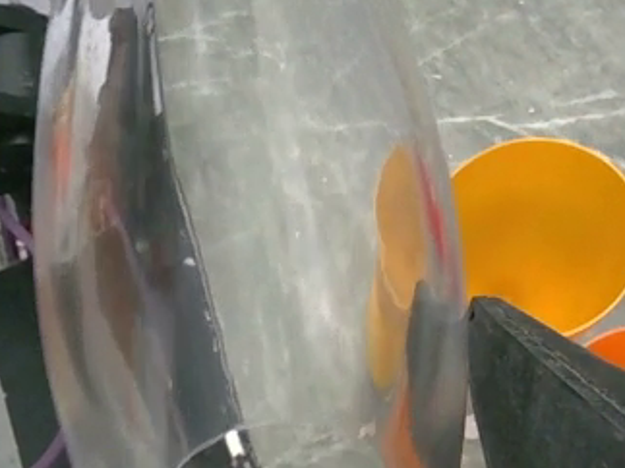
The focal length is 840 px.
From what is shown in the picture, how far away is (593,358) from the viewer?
11.4cm

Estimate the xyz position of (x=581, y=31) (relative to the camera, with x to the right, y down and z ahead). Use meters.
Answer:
(0.171, -0.129, 0.545)

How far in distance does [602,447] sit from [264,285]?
0.156 ft

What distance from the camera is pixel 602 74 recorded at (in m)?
0.534

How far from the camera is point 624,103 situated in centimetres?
52.7

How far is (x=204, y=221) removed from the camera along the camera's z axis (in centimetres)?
11.7

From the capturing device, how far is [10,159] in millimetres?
434

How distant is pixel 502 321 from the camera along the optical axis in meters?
0.133

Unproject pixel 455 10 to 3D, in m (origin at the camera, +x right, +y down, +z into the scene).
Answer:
(0.094, -0.148, 0.560)

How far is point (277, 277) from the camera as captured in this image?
0.118 meters

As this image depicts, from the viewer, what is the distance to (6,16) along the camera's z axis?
0.426 meters

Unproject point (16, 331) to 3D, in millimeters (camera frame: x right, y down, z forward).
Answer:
(-188, 62, 521)

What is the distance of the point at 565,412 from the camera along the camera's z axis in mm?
105

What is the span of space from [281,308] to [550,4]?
1.607 ft

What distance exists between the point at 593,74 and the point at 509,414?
1.479 ft
